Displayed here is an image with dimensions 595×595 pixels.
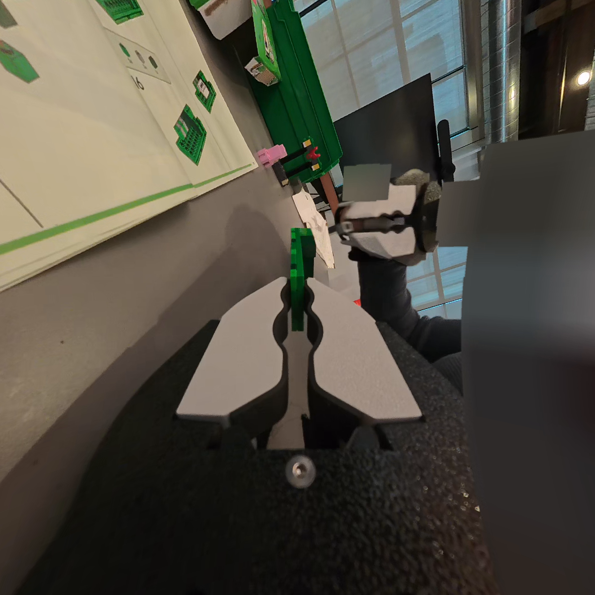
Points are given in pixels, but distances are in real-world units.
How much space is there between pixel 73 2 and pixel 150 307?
0.118 metres

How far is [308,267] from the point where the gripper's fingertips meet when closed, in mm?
41

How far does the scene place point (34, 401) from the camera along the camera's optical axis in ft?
0.207

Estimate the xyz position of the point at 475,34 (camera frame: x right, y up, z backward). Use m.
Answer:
(2.095, 3.100, -2.943)

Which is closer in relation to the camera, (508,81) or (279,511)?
(279,511)

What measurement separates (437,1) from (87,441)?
4854mm

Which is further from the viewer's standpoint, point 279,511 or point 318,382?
point 318,382

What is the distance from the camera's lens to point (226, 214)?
0.205m

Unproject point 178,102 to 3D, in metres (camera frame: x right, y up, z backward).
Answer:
(-0.087, 0.142, -0.182)

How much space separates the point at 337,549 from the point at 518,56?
4.215 metres

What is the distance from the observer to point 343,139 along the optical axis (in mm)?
2530

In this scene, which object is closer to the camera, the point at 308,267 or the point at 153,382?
the point at 153,382

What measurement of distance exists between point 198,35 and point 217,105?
0.356 feet

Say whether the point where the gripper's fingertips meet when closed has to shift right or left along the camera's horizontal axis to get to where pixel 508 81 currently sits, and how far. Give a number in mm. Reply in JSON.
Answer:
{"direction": "right", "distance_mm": 2256}

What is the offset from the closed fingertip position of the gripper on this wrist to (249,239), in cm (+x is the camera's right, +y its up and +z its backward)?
(-4.5, 4.6, -8.9)

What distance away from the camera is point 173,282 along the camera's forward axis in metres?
0.122

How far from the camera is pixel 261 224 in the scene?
284mm

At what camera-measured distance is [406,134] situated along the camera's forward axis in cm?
249.3

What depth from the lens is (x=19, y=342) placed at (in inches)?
2.52

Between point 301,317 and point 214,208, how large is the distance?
11.9 cm

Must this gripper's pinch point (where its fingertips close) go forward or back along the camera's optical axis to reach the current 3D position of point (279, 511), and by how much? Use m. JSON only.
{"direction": "back", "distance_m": 0.100}

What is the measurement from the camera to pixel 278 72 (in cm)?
45.0

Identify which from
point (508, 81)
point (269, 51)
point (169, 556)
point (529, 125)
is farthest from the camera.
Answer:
point (529, 125)

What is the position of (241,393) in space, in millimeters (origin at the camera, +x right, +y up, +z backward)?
(-16, -26, -69)

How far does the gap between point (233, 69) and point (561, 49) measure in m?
3.625

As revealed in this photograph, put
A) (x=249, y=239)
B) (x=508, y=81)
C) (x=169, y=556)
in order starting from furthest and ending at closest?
1. (x=508, y=81)
2. (x=249, y=239)
3. (x=169, y=556)

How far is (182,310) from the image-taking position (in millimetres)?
122
